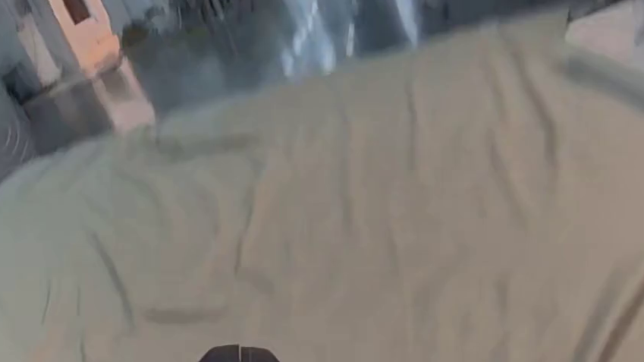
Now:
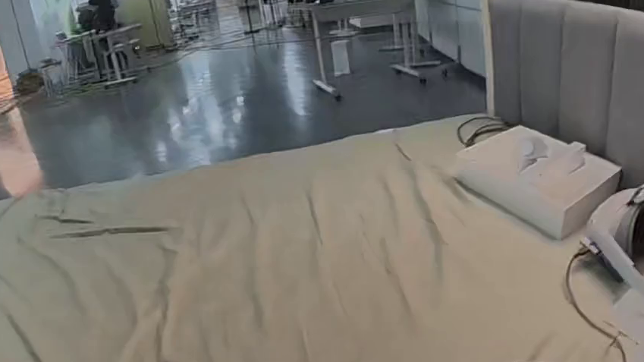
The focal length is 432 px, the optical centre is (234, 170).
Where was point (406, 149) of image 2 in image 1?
[512, 36]
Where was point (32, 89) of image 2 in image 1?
[138, 39]
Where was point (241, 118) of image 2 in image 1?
[352, 41]
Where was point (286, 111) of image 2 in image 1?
[397, 32]
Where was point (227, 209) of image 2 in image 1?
[320, 114]
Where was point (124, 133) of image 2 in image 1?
[233, 69]
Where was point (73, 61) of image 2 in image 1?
[175, 7]
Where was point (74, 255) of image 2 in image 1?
[165, 175]
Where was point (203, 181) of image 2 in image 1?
[298, 91]
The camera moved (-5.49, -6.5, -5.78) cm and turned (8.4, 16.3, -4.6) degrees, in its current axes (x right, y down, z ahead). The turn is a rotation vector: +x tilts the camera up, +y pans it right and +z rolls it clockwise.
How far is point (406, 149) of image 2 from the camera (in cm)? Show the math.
Match in image 1: (512, 36)
Lens distortion: too large to triangulate
Depth by eye ≈ 101.0 cm
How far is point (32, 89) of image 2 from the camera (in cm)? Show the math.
Match in image 1: (138, 39)
Lens distortion: too large to triangulate
Depth by eye ≈ 651.3 cm
